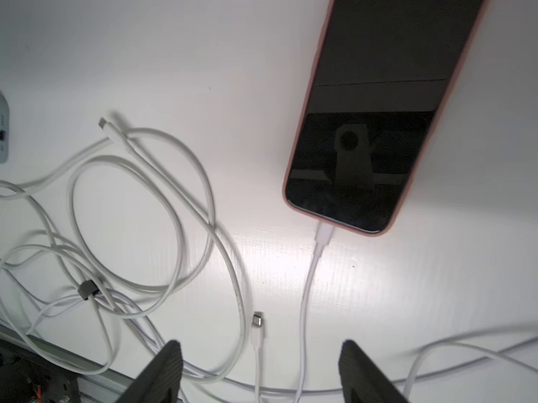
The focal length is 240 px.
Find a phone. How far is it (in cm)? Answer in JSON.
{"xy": [391, 46], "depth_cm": 13.3}
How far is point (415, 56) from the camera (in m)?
0.131
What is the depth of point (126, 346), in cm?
28.3
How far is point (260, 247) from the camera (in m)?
0.198
